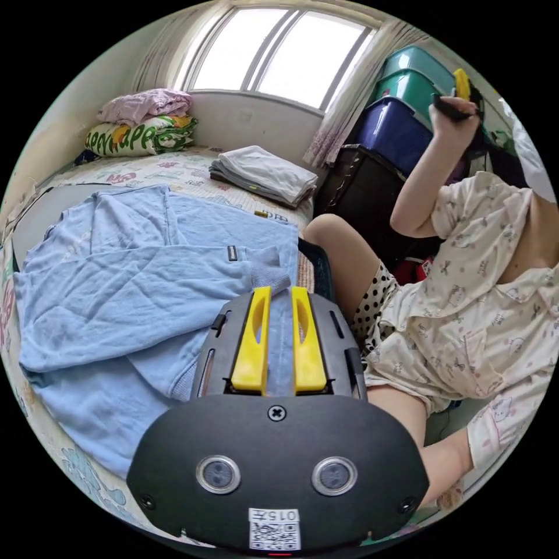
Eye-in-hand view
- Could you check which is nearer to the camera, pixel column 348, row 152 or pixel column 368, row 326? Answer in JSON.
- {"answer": "pixel column 368, row 326"}
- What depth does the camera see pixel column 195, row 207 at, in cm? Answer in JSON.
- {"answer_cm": 56.9}
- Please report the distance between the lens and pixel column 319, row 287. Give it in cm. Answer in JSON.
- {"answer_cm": 56.5}
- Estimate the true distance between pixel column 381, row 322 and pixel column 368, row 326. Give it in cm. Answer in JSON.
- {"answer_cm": 14.0}
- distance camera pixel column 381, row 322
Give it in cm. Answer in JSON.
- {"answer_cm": 58.2}
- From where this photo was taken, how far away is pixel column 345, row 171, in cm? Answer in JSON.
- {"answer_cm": 108.4}
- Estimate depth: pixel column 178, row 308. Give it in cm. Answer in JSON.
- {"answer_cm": 30.9}
